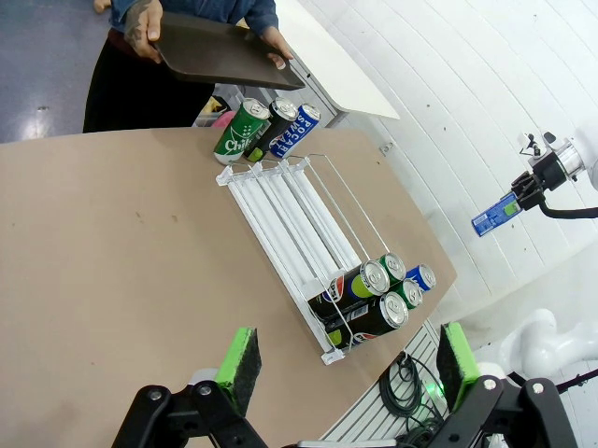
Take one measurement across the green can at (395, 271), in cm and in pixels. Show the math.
Actual span ≈ 5.1 cm
Edge pixels: (387, 253), (400, 281)
Span in the image = √((400 − 387)² + (281 − 253)²) = 31 px
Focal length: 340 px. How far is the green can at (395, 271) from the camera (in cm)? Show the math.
Distance from the camera = focal length × actual span / span in the image = 340 × 5.1 / 31 = 55.9 cm
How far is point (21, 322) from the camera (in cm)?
28.5
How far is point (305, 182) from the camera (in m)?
0.736
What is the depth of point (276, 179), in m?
0.682
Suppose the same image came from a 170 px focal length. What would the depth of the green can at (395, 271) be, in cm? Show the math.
Distance from the camera = focal length × actual span / span in the image = 170 × 5.1 / 31 = 28.0 cm
